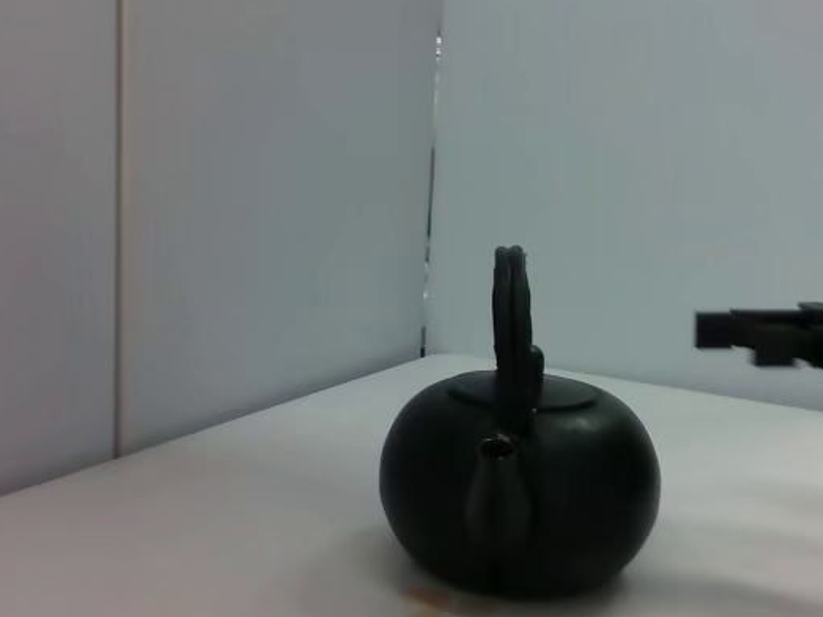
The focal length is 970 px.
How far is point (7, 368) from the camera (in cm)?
54.0
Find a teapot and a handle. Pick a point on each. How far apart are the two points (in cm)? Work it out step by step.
Teapot: pixel (521, 490), depth: about 40.9 cm
Handle: pixel (511, 306), depth: about 43.2 cm
Difference in the image plane: about 7.7 cm
Depth difference = 43.2 - 40.9 = 2.3 cm
Total distance = sqrt(difference in the image plane^2 + depth difference^2) = sqrt(7.7^2 + 2.3^2) = 8.0 cm
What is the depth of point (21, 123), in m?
0.53
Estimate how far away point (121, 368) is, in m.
0.61
